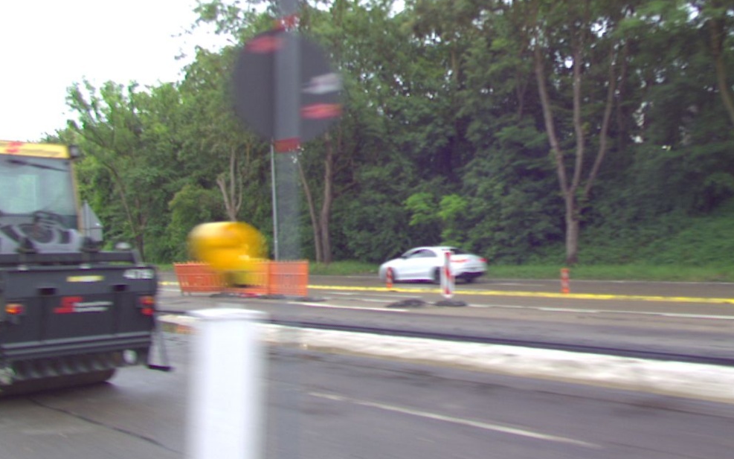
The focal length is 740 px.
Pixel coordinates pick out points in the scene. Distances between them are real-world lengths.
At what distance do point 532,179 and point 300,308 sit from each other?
18.4 meters

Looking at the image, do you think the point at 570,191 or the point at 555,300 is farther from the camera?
the point at 570,191

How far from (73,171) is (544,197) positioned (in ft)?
85.1

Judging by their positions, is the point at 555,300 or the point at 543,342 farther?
the point at 555,300

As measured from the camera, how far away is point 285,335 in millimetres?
14348

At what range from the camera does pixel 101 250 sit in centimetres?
886

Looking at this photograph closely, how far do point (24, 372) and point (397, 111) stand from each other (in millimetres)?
28680

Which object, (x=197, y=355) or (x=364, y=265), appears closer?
(x=197, y=355)

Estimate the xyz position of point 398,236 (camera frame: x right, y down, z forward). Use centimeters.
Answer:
(162, 37, 3670)

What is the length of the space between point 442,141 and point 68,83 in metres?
32.9

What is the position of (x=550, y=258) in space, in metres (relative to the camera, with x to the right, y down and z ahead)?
(7.69, 1.18, 30.20)

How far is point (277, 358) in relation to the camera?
11.2m

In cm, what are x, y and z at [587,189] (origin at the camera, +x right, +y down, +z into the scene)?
(930, -165, 3041)

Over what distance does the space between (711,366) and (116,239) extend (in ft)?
23.0

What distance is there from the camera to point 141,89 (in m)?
60.4

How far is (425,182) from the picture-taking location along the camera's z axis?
119 feet

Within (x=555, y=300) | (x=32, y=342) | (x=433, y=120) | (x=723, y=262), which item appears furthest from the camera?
(x=433, y=120)

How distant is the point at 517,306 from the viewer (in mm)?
17369

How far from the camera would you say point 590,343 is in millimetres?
10135

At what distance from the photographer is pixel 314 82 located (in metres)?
3.99

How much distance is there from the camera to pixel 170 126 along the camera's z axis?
69.7 metres

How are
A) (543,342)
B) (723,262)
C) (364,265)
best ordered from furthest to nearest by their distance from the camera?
(364,265)
(723,262)
(543,342)

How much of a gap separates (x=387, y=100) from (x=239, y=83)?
38190 millimetres
